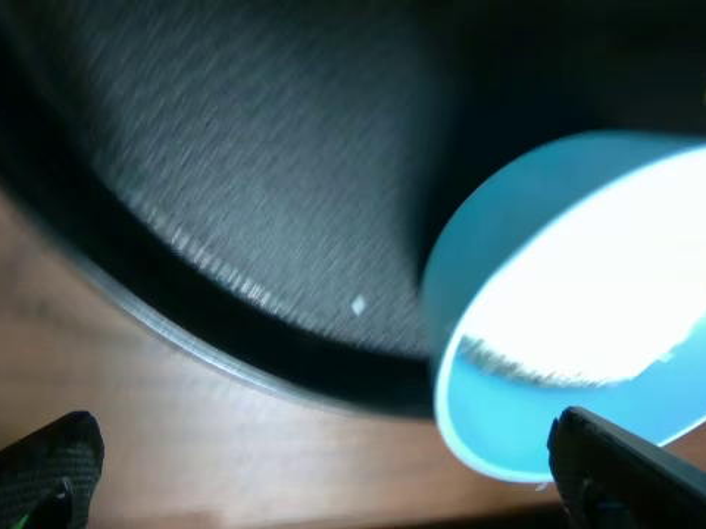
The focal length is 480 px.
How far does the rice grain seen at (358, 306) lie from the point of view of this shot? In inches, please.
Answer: 6.7 in
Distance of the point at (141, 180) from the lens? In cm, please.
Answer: 12.8 cm
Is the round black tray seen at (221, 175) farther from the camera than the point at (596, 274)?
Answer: no
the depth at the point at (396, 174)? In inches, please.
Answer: 5.8 in
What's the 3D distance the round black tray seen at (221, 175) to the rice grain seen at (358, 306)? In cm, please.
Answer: 6.6 cm
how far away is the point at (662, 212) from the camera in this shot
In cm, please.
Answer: 14.9 cm
